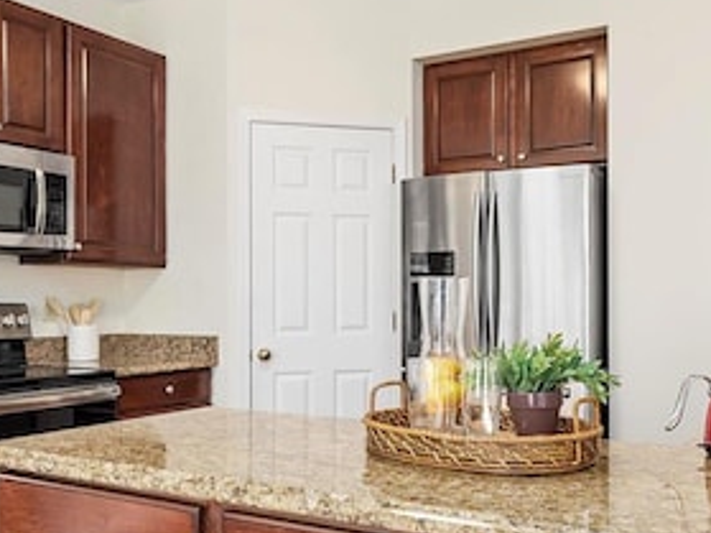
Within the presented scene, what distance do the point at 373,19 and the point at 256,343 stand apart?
1689 mm

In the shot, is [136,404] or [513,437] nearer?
[513,437]

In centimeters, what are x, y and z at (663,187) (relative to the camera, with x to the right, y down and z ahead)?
(128, -33, 347)

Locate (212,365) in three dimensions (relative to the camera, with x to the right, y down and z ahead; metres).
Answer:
(-0.66, 0.46, 3.92)

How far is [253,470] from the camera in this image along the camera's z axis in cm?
126

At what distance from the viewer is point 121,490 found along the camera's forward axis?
4.39 ft

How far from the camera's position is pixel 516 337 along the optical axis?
352 centimetres

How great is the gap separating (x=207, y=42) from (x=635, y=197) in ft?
6.86

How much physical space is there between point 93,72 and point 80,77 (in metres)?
0.09

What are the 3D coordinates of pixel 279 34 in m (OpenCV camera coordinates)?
(-0.35, -1.09, 4.03)

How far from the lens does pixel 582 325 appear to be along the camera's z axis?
3.43 metres

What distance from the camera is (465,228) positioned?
12.2 ft

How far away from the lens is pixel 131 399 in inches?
140

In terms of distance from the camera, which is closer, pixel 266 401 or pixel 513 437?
pixel 513 437

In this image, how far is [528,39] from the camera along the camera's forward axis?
3888 mm

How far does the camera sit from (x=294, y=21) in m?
4.07

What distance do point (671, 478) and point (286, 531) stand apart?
0.56m

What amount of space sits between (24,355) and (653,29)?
3.06 metres

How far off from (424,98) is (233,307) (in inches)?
56.8

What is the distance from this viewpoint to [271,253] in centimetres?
397

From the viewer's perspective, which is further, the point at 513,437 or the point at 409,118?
the point at 409,118
